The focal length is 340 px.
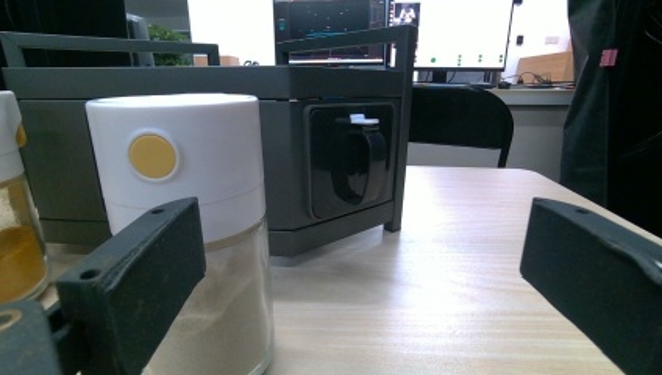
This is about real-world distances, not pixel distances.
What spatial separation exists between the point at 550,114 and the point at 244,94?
162.5 centimetres

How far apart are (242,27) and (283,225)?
397.9 centimetres

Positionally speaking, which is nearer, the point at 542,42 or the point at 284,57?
the point at 284,57

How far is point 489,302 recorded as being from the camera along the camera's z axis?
0.190 m

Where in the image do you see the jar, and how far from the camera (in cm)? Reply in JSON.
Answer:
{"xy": [188, 180], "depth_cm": 9.9}

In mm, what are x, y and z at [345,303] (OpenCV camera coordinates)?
(8, 65, 189)

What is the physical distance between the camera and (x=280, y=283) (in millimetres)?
210

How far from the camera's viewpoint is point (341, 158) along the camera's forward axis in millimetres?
216

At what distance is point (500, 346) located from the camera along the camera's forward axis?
0.519 feet

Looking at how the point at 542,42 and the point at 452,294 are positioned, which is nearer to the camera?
the point at 452,294

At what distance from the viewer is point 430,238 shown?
272 millimetres

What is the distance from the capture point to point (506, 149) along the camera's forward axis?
877 millimetres

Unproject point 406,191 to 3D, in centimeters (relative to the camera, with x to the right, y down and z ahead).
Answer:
(8.7, 0.5, 38.9)

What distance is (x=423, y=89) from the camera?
37.00 inches

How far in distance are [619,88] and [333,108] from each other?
1.384 metres

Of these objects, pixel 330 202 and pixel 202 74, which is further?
pixel 330 202

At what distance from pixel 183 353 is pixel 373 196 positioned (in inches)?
5.43

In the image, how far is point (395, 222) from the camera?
27.8 centimetres
